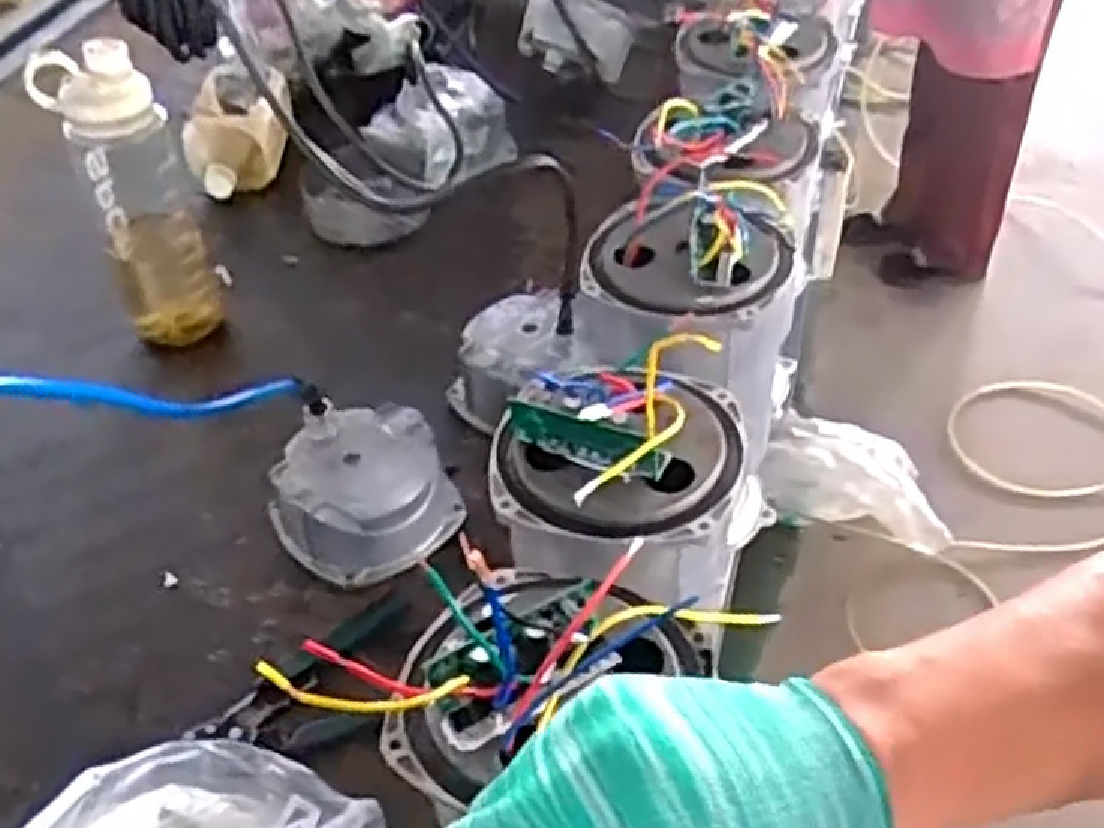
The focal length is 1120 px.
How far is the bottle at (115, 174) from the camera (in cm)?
96.3
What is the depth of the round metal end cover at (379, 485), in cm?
83.5
